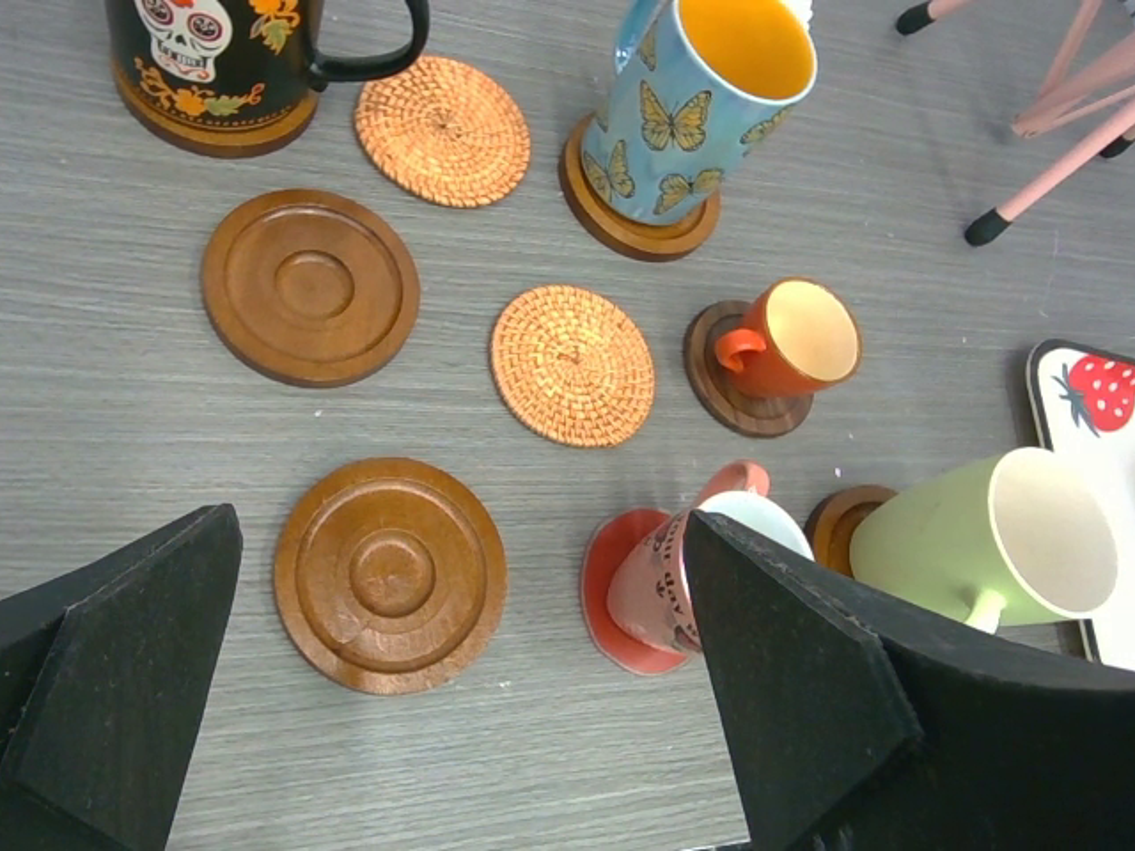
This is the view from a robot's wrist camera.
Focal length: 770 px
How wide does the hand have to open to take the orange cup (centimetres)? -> 7.1
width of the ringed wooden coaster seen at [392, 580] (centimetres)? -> 10.8
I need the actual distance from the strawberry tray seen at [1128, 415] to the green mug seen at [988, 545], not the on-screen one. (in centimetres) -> 34.1
